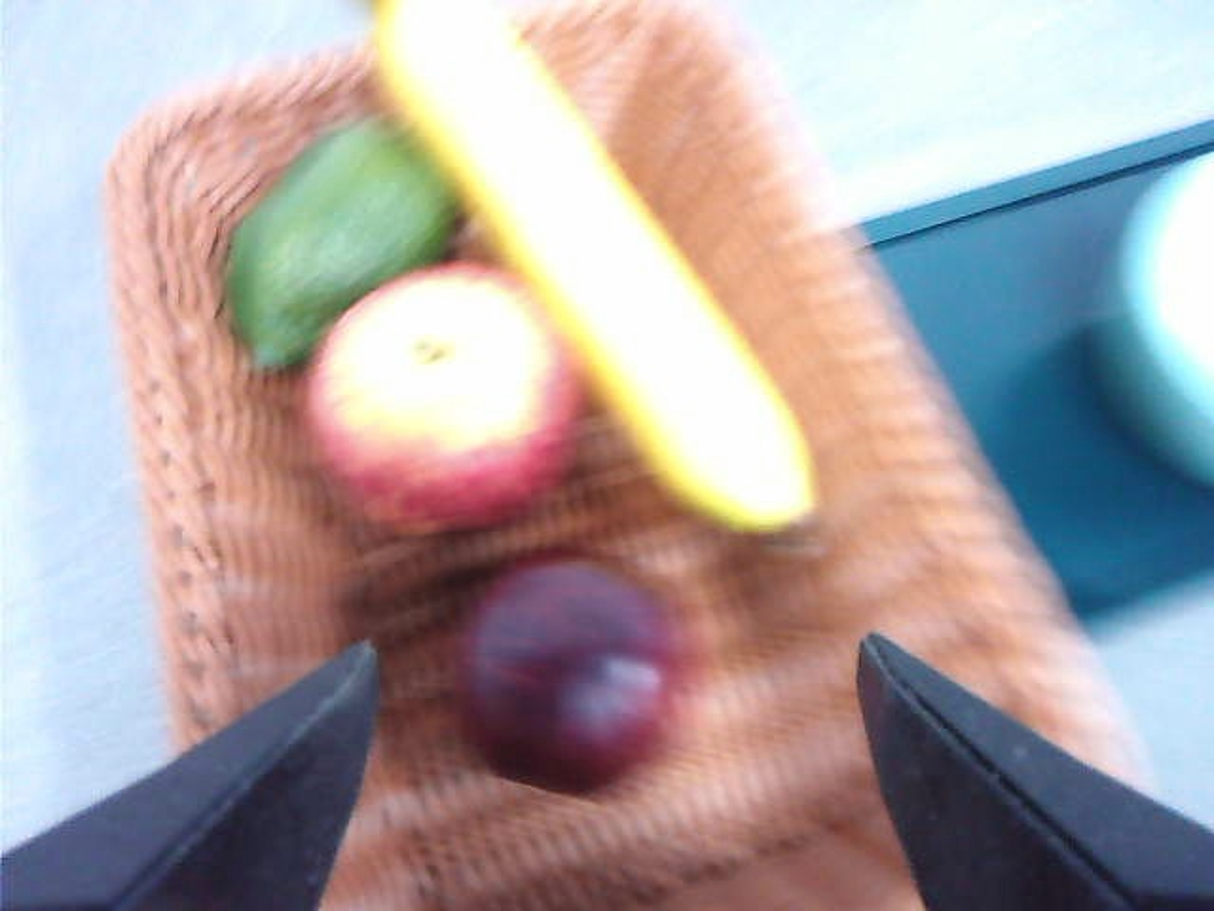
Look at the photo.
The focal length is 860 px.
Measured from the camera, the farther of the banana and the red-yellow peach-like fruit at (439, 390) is the banana.
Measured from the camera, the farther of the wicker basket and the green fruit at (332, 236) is the green fruit.
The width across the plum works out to 51 mm.
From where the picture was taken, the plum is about 189 mm away.
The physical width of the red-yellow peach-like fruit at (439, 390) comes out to 63 mm.
